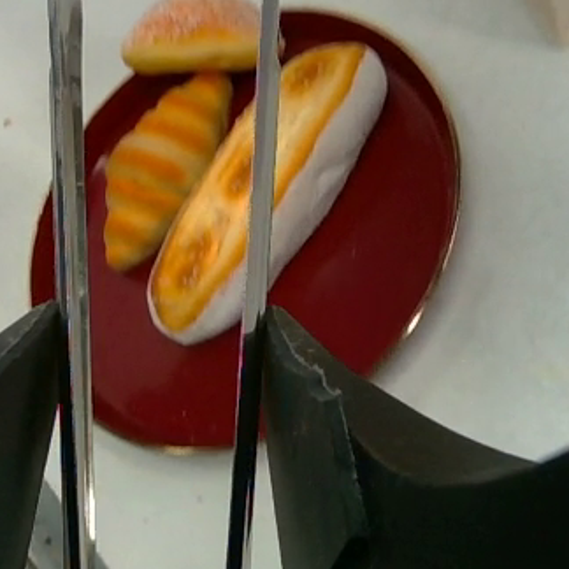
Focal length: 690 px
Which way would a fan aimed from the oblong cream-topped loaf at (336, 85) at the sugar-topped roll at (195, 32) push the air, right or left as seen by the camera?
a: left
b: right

a

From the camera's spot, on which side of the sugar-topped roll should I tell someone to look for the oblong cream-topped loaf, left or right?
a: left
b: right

b

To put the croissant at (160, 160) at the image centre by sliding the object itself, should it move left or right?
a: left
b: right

b

